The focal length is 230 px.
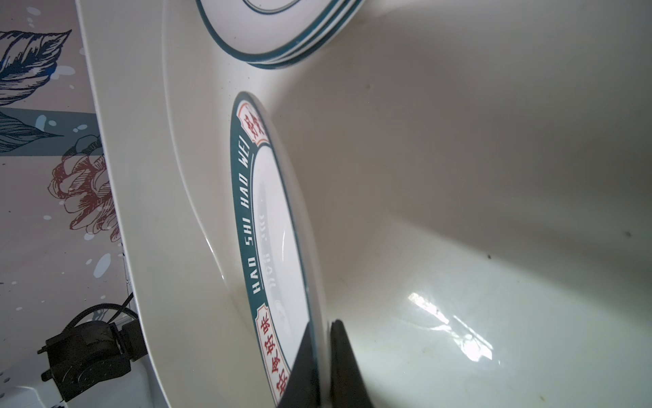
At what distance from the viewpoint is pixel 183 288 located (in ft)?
0.672

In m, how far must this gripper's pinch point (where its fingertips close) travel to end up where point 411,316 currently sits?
0.067

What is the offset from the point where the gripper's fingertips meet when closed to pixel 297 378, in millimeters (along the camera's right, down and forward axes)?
(-7, -3, -30)

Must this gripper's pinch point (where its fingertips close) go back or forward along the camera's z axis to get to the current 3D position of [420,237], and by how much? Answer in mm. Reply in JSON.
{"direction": "forward", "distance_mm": 28}

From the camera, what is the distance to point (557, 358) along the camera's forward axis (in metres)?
0.093

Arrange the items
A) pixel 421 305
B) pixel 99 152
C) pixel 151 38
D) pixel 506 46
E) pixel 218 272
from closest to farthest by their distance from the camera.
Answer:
pixel 506 46 < pixel 421 305 < pixel 151 38 < pixel 218 272 < pixel 99 152

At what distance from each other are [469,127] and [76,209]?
777mm

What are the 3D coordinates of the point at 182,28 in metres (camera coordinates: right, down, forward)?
(-0.110, -0.124, 0.176)

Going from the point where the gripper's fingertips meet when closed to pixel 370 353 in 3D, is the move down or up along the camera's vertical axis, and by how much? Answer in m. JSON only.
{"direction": "down", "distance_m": 0.049}

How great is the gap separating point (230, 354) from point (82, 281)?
2.156 feet

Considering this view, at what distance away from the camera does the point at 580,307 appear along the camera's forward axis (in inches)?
3.39

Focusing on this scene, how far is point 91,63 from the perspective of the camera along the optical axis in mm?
150

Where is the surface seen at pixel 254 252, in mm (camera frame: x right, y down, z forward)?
(-59, 40, 192)

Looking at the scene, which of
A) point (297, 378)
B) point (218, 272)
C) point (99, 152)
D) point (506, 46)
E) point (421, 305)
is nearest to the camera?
point (297, 378)

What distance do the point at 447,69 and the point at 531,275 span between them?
0.090 metres

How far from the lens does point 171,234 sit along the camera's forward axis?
0.641ft

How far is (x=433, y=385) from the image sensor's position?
0.133 m

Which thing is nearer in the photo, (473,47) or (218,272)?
(473,47)

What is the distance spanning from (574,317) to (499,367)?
41 millimetres

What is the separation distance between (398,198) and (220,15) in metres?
0.170

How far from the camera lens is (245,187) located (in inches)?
6.88

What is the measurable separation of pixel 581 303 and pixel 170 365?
0.265 metres

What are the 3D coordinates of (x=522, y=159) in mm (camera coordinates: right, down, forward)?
(79, -15, 91)

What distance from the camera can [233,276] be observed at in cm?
23.5

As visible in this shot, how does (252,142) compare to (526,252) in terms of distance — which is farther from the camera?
(252,142)

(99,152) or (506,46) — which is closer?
(506,46)

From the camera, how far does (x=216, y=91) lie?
199 mm
